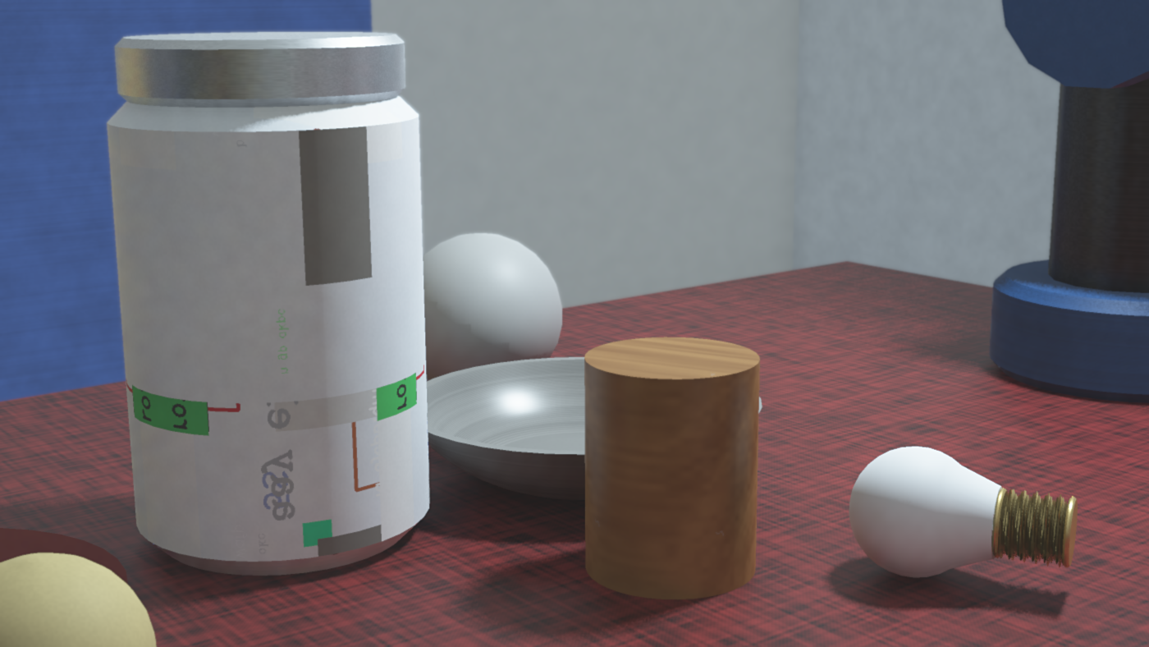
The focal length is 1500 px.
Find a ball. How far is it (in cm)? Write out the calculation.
Location: (487, 304)
Edge pixels: (490, 233), (494, 363)
Size in pixels = sqrt((494 - 490)**2 + (363 - 233)**2) = 130 px
Physical size ~ 4.5 cm
Depth = focal length * physical size / size in pixels = 1500 * 4.5 / 130 = 51.9 cm
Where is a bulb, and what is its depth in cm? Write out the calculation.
Location: (951, 516)
Edge pixels: (849, 512), (1077, 512)
Size in pixels = 1077 - 849 = 228 px
Physical size ~ 5.1 cm
Depth = focal length * physical size / size in pixels = 1500 * 5.1 / 228 = 33.6 cm
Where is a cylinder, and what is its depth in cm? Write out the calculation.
Location: (671, 466)
Edge pixels: (672, 337), (672, 598)
Size in pixels = 598 - 337 = 261 px
Physical size ~ 6.4 cm
Depth = focal length * physical size / size in pixels = 1500 * 6.4 / 261 = 36.8 cm
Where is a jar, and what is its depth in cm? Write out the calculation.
Location: (271, 296)
Edge pixels: (260, 32), (275, 574)
Size in pixels = sqrt((275 - 260)**2 + (574 - 32)**2) = 542 px
Physical size ~ 12.8 cm
Depth = focal length * physical size / size in pixels = 1500 * 12.8 / 542 = 35.4 cm
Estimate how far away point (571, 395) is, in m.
0.477
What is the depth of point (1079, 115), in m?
0.520
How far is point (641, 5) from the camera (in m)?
4.172
